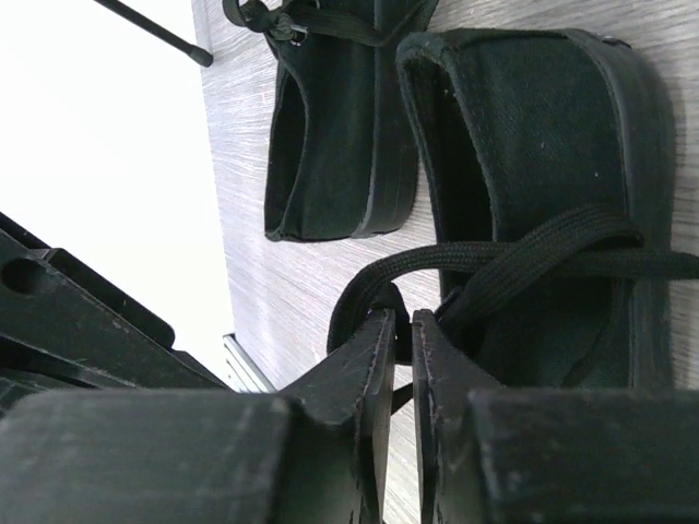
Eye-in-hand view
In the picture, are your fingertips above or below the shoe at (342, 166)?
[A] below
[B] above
[A] below
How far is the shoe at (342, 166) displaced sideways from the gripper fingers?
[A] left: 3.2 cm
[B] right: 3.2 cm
[A] left: 3.2 cm
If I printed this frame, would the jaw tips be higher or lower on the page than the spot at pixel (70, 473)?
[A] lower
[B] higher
[B] higher
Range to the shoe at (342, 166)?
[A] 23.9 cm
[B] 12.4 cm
[A] 23.9 cm
